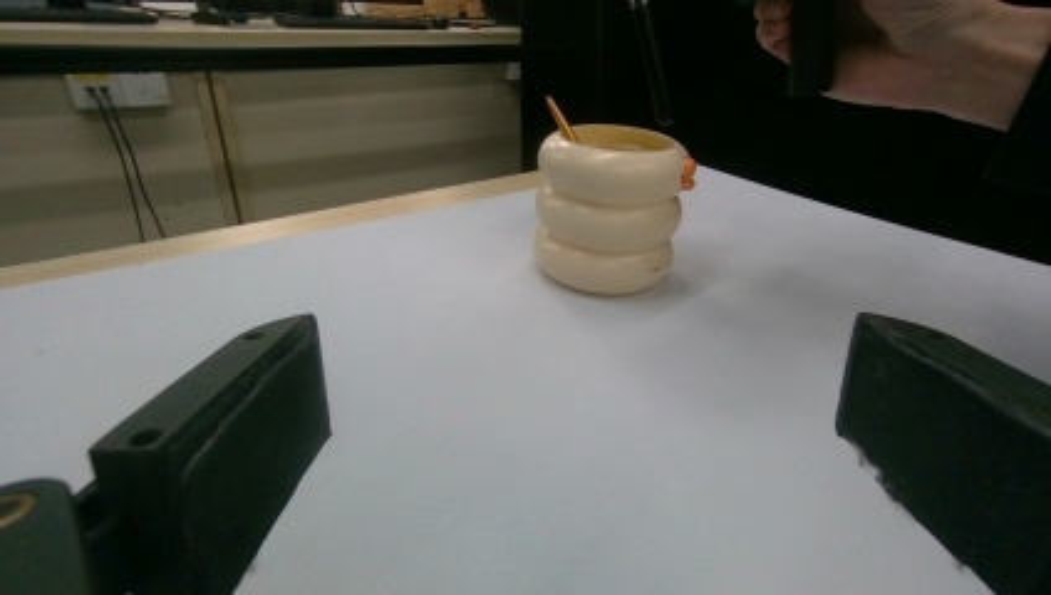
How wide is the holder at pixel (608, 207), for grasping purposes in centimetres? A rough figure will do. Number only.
10
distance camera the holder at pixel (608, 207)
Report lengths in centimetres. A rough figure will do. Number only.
34
